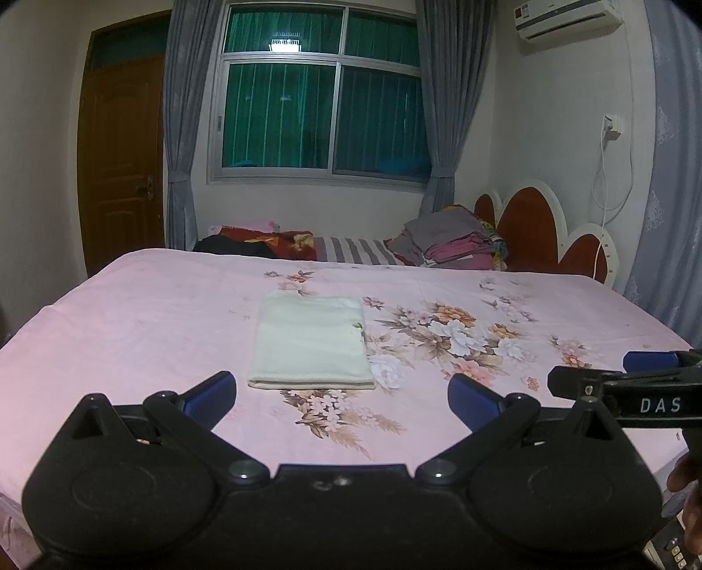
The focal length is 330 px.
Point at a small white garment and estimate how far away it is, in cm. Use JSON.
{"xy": [310, 345], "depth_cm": 48.0}
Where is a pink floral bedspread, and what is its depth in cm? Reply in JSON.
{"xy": [164, 319], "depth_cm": 54.1}
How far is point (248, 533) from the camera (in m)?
0.041
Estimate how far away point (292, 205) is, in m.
2.234
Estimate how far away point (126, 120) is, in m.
1.732
